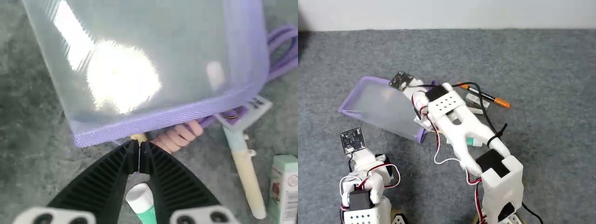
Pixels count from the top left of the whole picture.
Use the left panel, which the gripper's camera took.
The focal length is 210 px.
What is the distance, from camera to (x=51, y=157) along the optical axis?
0.533 feet

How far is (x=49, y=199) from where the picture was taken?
171 mm

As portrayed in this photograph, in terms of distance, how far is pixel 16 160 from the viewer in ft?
0.527

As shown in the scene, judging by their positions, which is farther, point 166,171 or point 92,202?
point 166,171

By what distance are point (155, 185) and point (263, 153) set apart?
0.125m

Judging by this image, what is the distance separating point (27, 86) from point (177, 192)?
0.128m

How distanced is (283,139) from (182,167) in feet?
0.398

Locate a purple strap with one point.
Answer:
(279, 38)

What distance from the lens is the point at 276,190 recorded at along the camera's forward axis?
0.592 feet

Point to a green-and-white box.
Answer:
(285, 187)

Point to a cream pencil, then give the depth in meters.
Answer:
[244,163], 0.168 meters

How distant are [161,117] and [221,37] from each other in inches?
3.03

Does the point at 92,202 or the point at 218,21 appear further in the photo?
the point at 218,21

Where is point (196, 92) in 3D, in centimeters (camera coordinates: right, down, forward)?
(3.3, -1.5, 16.2)

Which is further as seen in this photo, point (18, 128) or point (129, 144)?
point (18, 128)

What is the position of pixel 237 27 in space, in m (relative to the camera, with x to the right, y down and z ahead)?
(0.062, -0.062, 0.154)

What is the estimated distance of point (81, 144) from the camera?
0.136 metres

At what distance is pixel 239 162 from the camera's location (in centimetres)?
17.0

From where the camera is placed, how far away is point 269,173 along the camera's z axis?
18.5cm

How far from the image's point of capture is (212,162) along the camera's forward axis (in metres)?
0.177

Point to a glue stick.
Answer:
(142, 201)
